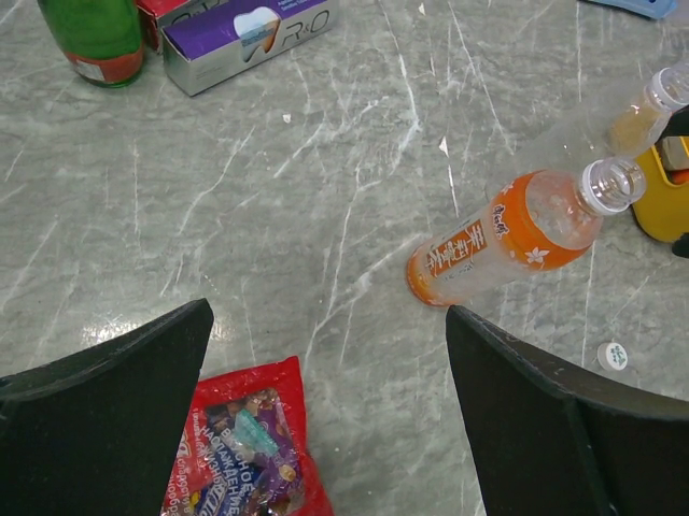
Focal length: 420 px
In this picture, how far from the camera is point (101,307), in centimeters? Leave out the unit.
33.0
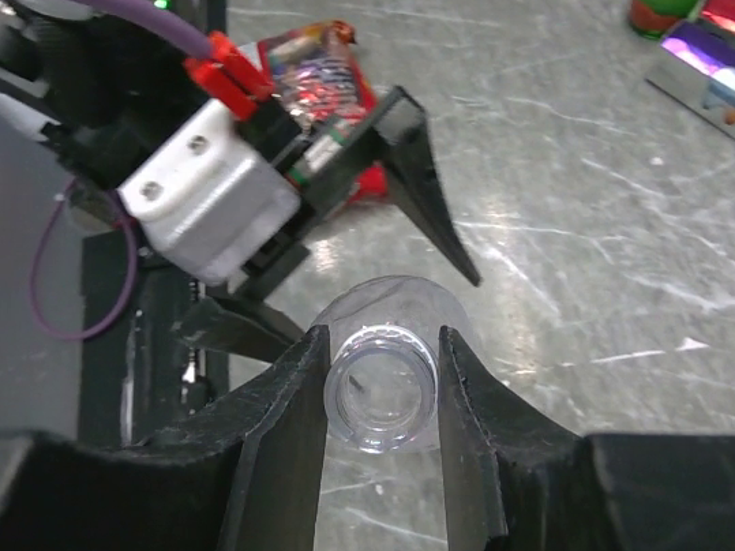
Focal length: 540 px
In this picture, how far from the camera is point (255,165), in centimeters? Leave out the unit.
16.1
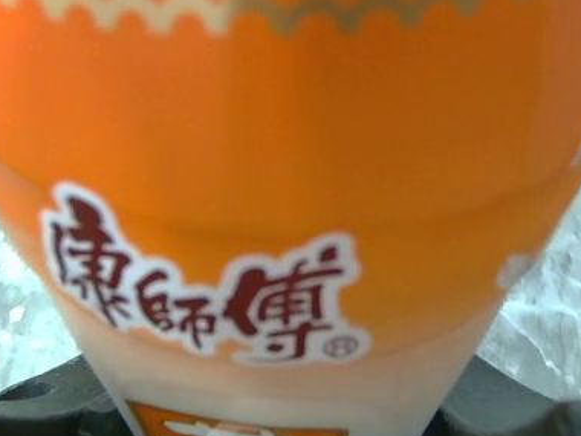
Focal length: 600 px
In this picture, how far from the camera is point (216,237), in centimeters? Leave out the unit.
4.6
